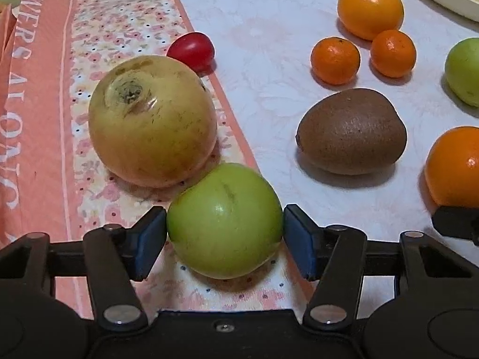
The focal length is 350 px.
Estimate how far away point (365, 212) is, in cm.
18.4
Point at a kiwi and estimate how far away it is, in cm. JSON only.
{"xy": [354, 132], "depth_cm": 17.8}
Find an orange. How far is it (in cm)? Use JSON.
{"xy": [468, 166], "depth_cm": 15.5}
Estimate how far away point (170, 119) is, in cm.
16.3
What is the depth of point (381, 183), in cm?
19.6
